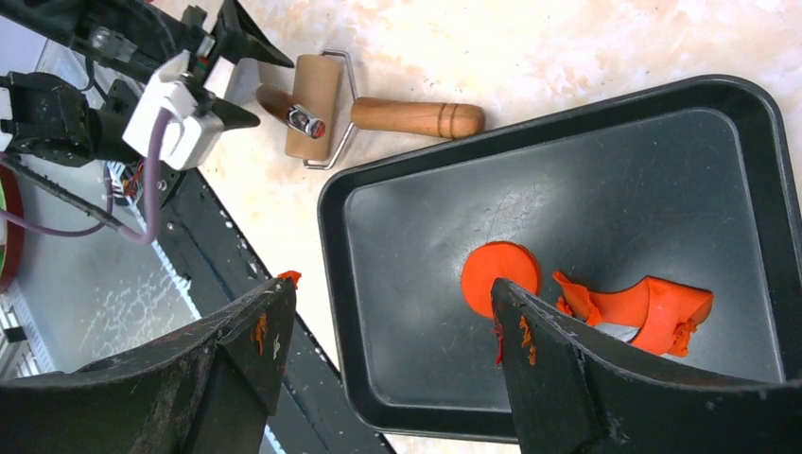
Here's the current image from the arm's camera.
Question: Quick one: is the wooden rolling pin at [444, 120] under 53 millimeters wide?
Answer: Yes

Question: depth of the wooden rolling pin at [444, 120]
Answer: 32.6 centimeters

